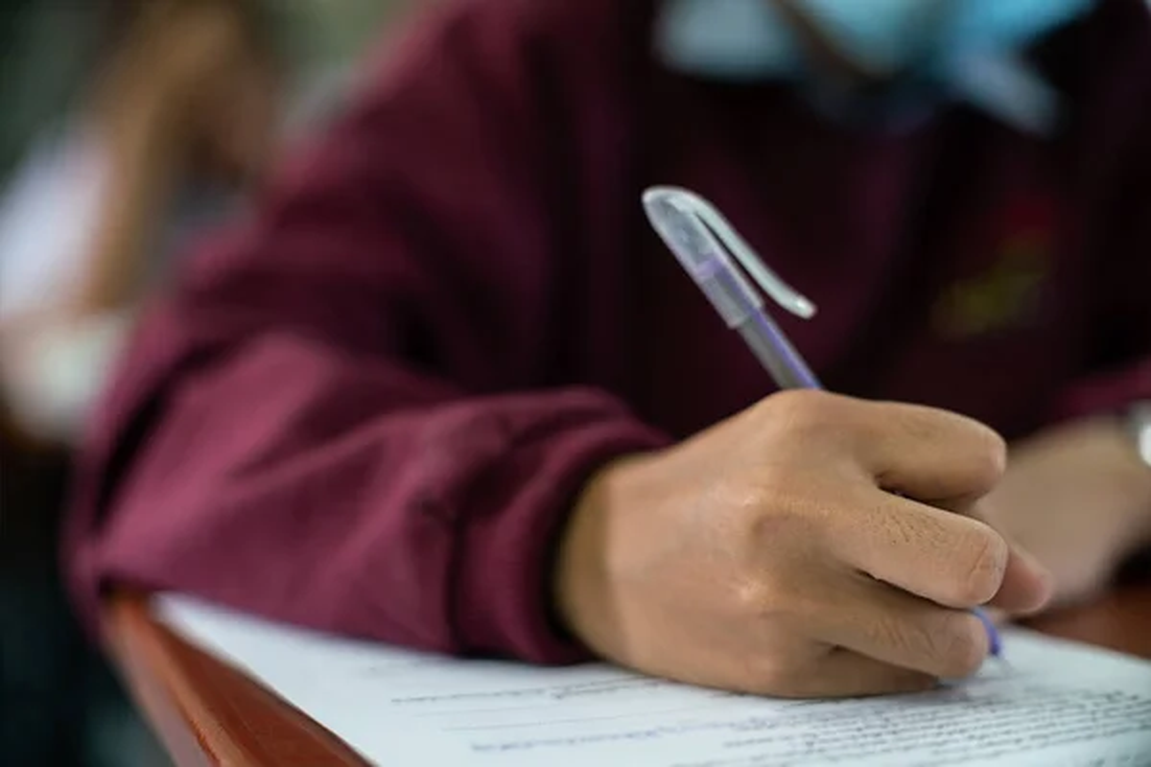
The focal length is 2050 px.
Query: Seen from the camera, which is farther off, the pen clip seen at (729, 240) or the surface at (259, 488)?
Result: the surface at (259, 488)
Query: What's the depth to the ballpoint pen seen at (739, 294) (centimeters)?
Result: about 48.0 centimeters
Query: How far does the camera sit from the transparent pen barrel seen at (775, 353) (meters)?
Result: about 0.492 meters
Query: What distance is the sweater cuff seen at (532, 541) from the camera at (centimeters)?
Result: about 50.9 centimeters
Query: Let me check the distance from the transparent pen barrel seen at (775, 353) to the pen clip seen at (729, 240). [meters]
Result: about 0.031 meters
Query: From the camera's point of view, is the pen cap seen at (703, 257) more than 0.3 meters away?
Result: yes
